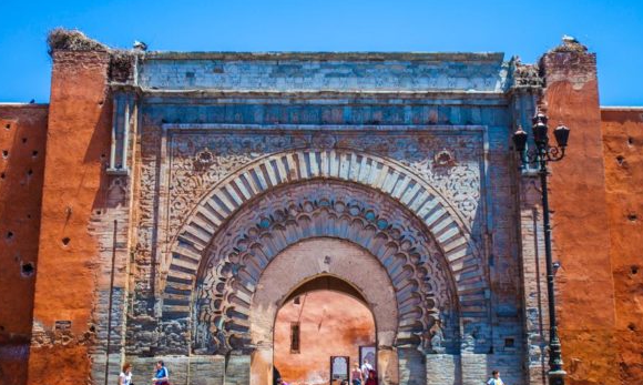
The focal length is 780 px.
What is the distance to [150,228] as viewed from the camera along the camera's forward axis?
12.9 metres

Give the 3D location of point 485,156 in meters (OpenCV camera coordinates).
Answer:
(2.78, -0.60, 13.23)

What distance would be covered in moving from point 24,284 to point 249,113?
4.69 meters

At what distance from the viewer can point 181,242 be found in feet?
42.0

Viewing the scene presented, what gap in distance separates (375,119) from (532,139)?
105 inches

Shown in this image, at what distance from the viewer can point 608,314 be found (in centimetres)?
1245

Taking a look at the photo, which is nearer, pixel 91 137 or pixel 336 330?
pixel 91 137

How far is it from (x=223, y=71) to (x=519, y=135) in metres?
5.34

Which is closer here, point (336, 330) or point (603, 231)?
point (603, 231)

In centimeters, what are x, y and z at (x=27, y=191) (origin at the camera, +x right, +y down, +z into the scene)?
(-501, -2, 1334)

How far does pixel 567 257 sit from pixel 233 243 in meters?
5.48

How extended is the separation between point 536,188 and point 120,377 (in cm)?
728

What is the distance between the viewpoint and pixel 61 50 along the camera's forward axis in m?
13.4

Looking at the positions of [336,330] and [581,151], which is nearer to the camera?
[581,151]

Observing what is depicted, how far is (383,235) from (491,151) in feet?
7.78

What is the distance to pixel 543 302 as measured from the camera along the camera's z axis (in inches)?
488

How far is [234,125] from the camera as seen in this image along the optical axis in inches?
523

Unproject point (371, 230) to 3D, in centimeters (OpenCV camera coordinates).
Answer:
(85, 63, 1307)

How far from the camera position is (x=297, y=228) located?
13.1 m

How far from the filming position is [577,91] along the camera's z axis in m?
13.4

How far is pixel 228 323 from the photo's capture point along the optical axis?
41.5 feet
